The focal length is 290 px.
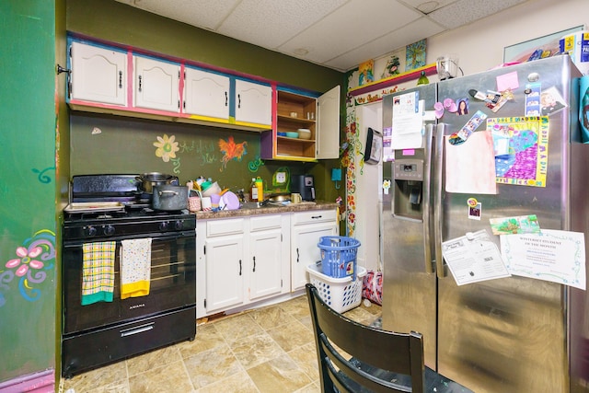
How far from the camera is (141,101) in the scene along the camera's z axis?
92.4 inches

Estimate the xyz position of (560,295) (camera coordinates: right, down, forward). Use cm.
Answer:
(104, 39, 114)

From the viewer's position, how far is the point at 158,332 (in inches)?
82.6

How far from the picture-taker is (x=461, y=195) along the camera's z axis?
4.56 feet

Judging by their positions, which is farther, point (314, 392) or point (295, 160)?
point (295, 160)

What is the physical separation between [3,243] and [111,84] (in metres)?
1.38

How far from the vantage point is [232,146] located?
3127mm

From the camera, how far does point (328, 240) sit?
9.83 ft

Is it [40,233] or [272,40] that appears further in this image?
[272,40]

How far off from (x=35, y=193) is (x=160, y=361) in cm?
132

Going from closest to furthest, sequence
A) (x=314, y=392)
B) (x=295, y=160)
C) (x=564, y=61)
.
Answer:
(x=564, y=61), (x=314, y=392), (x=295, y=160)

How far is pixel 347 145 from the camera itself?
3516mm

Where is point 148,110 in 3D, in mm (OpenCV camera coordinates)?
(-1191, -699, 2383)

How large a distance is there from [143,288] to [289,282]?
4.49 ft

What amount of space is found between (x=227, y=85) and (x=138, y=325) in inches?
84.1

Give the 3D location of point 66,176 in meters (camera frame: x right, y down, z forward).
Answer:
(-1.65, -0.15, 2.11)

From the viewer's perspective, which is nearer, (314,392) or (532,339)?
(532,339)

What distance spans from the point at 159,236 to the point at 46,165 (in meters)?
0.83

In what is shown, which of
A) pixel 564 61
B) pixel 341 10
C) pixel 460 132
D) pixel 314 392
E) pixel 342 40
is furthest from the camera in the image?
pixel 342 40

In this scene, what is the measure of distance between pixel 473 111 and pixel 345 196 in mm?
2300

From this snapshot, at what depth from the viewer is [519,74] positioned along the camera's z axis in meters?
1.21

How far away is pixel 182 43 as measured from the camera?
98.1 inches

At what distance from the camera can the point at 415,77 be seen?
108 inches
